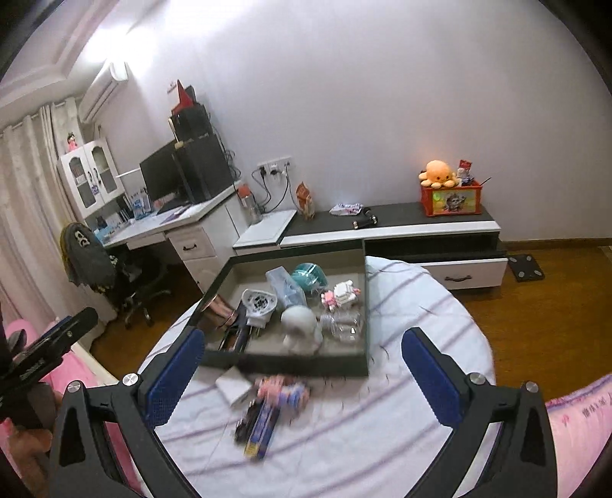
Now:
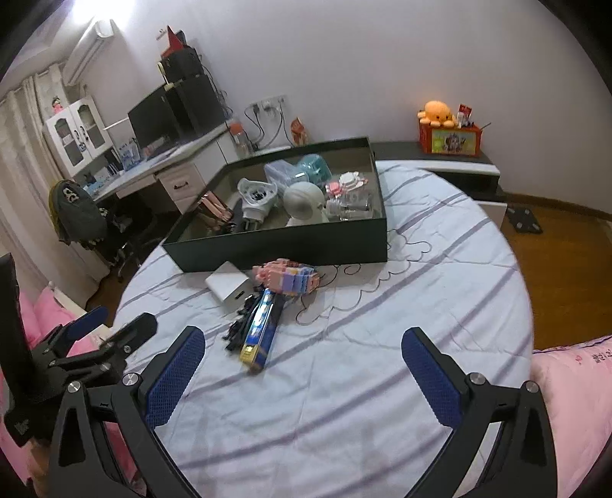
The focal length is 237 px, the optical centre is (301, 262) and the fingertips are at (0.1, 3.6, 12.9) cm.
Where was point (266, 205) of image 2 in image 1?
[267, 314]
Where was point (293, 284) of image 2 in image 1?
[287, 403]
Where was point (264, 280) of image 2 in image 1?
[263, 397]
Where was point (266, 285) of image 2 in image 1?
[265, 401]
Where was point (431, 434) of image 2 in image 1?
out of view
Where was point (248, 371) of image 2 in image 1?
[251, 457]
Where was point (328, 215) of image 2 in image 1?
[321, 328]
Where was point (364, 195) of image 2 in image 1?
[355, 308]
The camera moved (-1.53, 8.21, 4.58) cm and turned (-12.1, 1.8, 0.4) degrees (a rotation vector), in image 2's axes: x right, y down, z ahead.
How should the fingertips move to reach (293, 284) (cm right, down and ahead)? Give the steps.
Match in image 1: (287, 403)
Lens distortion: too large to triangulate
Estimated depth ~ 20.6 cm
Right of the camera = (x - centre x) * depth / focal length = (293 - 301) * 20.6 / 237 = -0.7 cm
Down from the camera = (y - centre y) * depth / focal length = (284 - 262) * 20.6 / 237 = 1.9 cm
From the fingertips = (right, down, depth) - fingertips = (-0.7, 1.9, 20.6) - (0.1, 3.6, 12.9) = (-0.8, -1.7, 7.7) cm
Between the fingers? no
